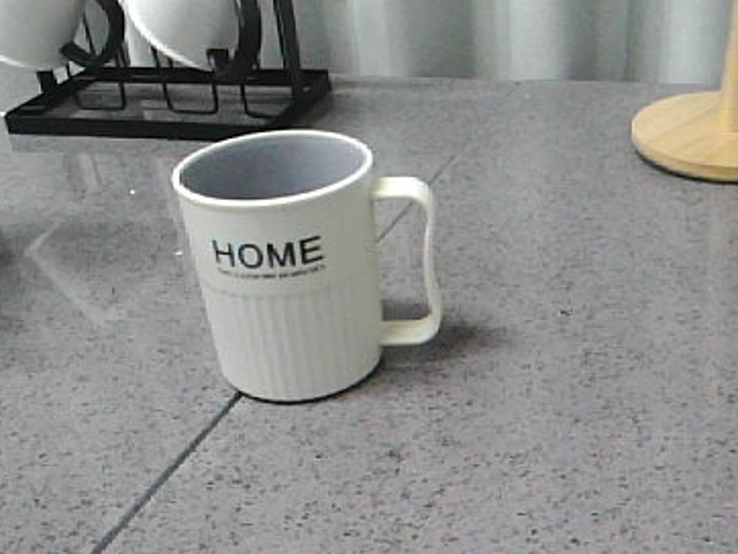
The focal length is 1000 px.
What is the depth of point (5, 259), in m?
0.593
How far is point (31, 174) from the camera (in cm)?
71.5
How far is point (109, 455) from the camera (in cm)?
41.1
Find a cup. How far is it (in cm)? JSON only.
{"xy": [278, 204], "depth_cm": 37.1}
